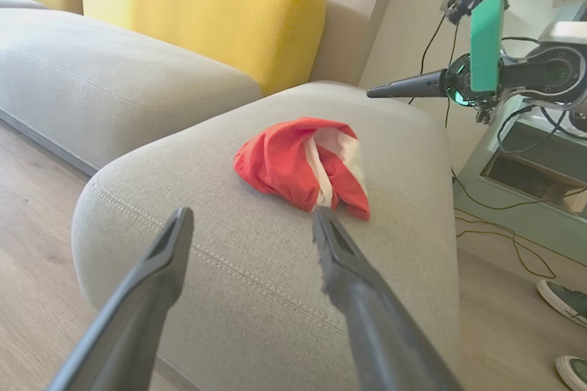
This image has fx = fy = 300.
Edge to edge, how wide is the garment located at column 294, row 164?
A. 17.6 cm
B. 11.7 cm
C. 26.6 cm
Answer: B. 11.7 cm
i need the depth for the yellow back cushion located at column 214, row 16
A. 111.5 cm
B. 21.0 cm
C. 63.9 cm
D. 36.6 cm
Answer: A. 111.5 cm
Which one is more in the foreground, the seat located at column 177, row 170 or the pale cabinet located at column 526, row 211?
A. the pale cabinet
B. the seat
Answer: B. the seat
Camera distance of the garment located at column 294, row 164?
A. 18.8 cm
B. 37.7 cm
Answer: B. 37.7 cm
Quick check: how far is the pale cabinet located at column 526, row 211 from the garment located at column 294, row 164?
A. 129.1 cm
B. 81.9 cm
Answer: A. 129.1 cm
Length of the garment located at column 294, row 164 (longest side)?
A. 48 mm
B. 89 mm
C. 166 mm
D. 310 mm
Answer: C. 166 mm
